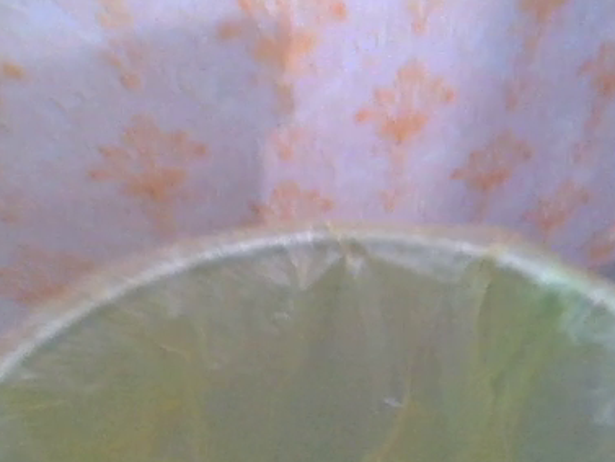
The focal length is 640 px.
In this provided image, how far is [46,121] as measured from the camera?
0.288 metres

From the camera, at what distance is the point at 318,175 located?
37.2cm

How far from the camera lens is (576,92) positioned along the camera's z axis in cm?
40.0

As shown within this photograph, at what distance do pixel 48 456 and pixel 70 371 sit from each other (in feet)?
0.097

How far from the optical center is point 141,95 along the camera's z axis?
11.68 inches

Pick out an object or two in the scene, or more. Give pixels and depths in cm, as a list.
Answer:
- bin (317, 239): 21.2 cm

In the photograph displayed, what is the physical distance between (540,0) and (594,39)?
0.183 ft

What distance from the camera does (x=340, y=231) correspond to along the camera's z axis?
21.3 cm

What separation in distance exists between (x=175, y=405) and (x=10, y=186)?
0.481 ft

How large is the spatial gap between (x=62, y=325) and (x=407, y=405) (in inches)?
5.36

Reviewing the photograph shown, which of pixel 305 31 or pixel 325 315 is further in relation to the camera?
pixel 305 31

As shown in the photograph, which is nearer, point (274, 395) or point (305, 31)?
point (274, 395)

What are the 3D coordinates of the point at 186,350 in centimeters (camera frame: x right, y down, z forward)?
(-4.1, 4.1, 21.7)

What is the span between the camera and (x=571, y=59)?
377 millimetres

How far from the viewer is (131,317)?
0.200 meters

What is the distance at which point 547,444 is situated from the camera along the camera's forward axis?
0.738 ft

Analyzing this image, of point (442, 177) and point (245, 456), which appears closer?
point (245, 456)

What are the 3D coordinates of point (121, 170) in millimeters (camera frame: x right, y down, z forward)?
(-92, -29, 321)
